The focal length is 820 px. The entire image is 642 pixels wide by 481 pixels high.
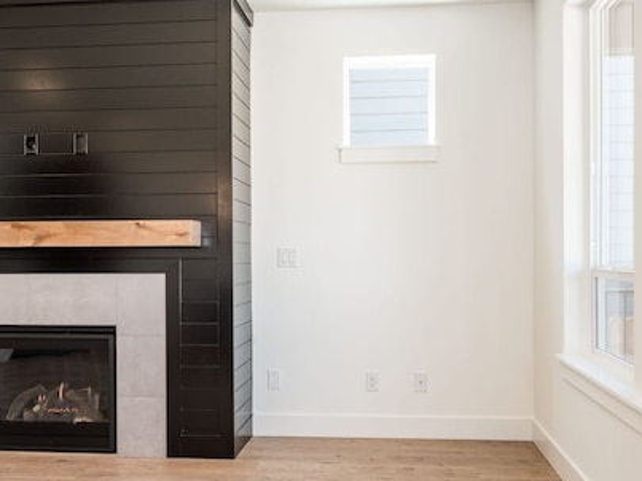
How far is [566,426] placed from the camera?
424 cm

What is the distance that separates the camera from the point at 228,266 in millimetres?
4614

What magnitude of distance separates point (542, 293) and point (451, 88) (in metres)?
1.38

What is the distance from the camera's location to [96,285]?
4635mm

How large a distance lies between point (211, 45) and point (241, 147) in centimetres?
65

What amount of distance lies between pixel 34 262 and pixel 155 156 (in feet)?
3.09

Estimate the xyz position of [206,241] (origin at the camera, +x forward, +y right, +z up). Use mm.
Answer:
(4585, -646, -4)

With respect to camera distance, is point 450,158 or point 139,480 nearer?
point 139,480

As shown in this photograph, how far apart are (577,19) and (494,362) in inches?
83.8

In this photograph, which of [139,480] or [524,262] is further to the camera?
[524,262]

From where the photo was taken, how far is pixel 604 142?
4048 millimetres

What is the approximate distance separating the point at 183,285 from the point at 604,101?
2.38 metres

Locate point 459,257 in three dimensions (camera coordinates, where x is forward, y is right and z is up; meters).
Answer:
(5.23, 0.86, -0.10)

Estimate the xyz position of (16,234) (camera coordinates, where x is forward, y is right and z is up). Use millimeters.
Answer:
(4477, -1701, 30)

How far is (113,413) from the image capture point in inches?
182

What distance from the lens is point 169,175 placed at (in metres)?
4.62

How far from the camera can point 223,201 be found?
15.1ft

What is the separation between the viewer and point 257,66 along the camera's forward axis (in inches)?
206

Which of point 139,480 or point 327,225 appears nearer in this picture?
point 139,480

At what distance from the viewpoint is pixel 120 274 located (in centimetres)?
462

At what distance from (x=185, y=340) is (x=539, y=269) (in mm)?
2132
